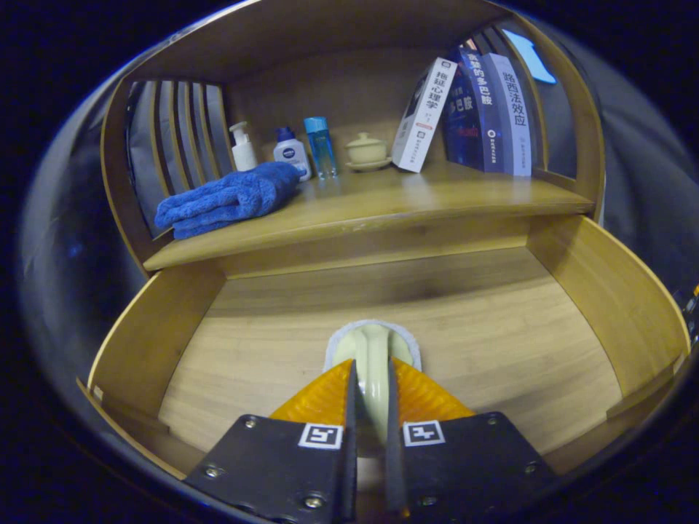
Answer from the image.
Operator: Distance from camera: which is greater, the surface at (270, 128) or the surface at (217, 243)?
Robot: the surface at (270, 128)
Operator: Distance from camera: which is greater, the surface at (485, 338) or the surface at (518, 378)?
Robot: the surface at (485, 338)
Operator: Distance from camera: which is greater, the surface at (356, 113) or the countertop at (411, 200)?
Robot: the surface at (356, 113)
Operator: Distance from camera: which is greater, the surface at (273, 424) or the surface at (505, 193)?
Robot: the surface at (505, 193)
